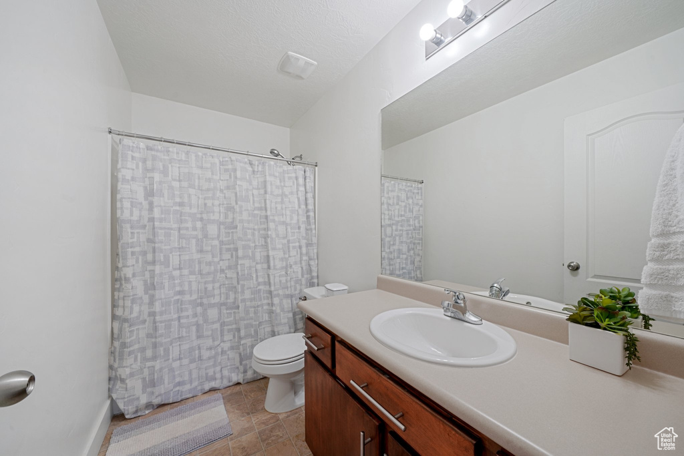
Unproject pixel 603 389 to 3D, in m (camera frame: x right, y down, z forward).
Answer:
(0.59, 0.36, 0.56)

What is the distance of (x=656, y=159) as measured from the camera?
684mm

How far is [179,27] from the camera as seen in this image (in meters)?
1.49

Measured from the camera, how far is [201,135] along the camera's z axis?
244cm

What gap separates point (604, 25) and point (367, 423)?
4.73 feet

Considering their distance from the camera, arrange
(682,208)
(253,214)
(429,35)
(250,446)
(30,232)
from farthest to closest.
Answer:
(253,214), (250,446), (429,35), (30,232), (682,208)

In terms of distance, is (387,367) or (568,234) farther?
(568,234)

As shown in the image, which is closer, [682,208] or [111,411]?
[682,208]

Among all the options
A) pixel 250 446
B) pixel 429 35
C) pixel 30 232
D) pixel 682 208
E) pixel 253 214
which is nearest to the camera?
pixel 682 208

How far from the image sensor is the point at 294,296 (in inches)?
89.3

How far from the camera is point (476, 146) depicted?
1.11 meters

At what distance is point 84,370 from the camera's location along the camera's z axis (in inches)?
48.0

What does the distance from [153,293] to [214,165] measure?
40.2 inches

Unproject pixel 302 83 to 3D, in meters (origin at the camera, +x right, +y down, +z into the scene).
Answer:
(-0.32, -1.18, 2.05)

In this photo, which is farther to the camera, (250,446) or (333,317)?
(250,446)

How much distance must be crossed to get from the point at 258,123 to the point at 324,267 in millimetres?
1733

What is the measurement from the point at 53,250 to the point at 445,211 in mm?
1619

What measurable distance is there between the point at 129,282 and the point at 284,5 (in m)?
1.92

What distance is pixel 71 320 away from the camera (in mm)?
1082

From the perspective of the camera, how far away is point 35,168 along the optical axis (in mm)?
826

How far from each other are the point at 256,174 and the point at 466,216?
5.55ft

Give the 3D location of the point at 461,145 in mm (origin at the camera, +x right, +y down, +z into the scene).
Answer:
(552, -383, 1166)

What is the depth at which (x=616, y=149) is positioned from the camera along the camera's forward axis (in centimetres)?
75
